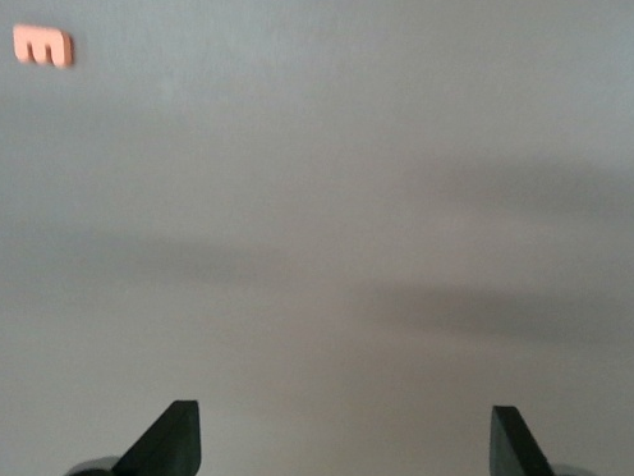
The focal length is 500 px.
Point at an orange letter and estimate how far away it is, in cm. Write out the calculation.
Pixel: (44, 46)
Edge pixels: (14, 42), (73, 50)
Apparent size = √((73 − 14)² + (50 − 42)²) = 60 px
True size ≈ 3.5 cm
Distance = focal length × true size / apparent size = 500 × 3.5 / 60 = 29.2 cm
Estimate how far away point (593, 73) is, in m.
0.300
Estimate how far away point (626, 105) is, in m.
0.305
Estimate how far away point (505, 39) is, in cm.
29.7
